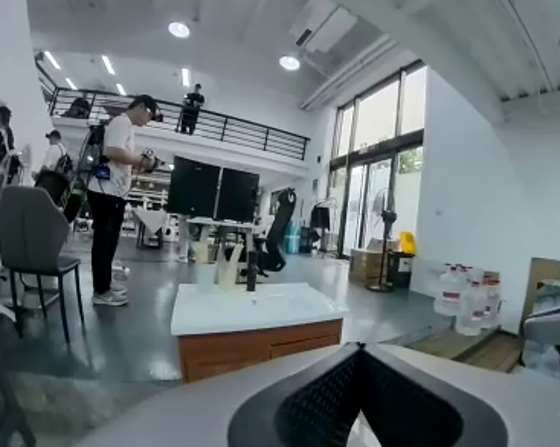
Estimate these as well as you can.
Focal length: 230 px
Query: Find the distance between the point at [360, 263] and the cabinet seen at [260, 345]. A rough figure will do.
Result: 3.0 meters
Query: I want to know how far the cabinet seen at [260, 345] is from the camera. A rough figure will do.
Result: 0.7 meters
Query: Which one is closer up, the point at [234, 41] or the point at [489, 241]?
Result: The point at [489, 241]
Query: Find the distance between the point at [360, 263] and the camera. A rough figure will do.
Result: 3.3 meters
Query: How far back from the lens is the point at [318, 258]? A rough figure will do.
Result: 5.3 meters
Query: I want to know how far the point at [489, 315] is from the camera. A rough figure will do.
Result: 1.5 meters
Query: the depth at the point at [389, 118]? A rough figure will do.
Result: 4.3 meters
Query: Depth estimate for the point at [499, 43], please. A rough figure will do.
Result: 1.1 meters
